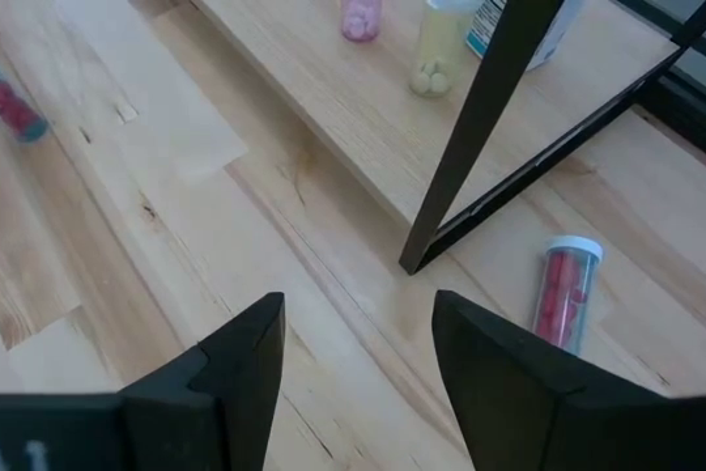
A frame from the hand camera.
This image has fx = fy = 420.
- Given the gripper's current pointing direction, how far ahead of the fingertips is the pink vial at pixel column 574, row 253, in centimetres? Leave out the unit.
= 10.7
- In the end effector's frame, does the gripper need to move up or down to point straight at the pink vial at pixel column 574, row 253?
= down
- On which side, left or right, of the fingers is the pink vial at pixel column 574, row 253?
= right
